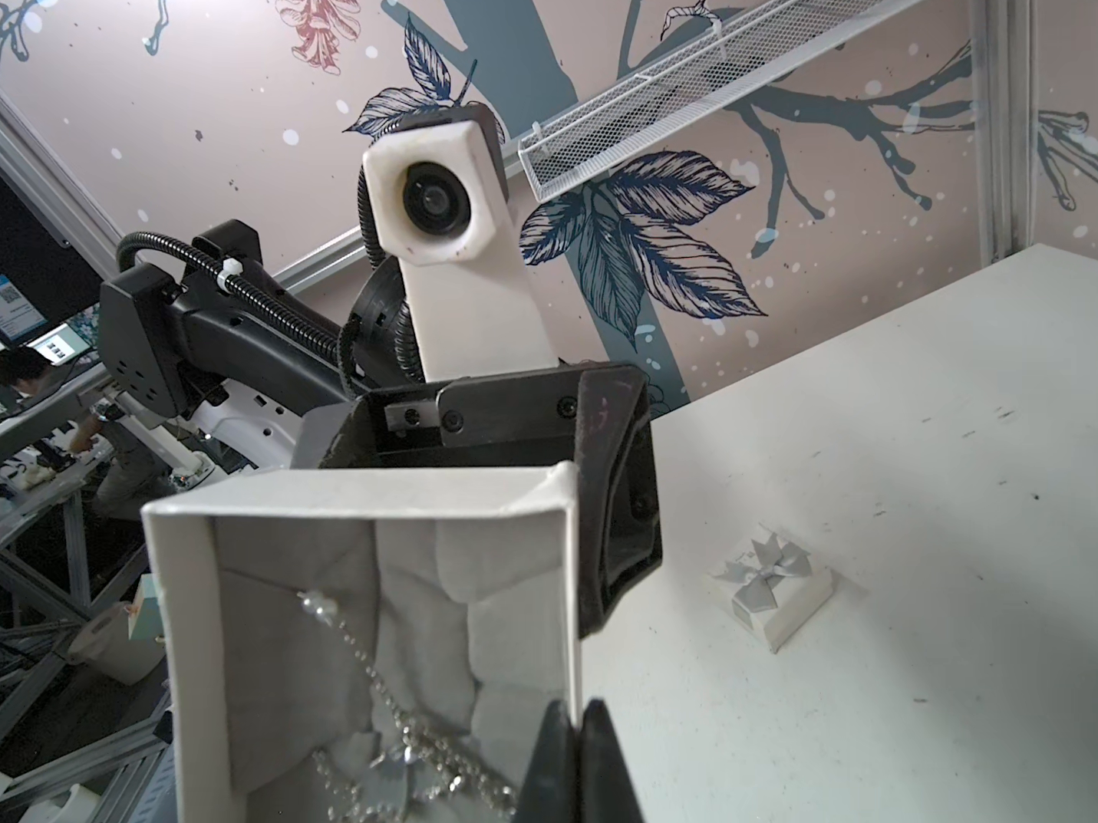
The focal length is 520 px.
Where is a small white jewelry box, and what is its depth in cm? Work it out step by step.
Location: (776, 582)
Opposite edges: (735, 619), (805, 547)
Size in pixels = √((805 − 735)² + (619 − 547)²) = 100 px
Real size ≈ 7.9 cm
Distance = focal length × real size ÷ size in pixels = 520 × 7.9 ÷ 100 = 41.1 cm
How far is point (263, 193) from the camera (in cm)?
61.6
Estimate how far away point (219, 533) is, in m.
0.094
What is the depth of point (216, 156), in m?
0.594
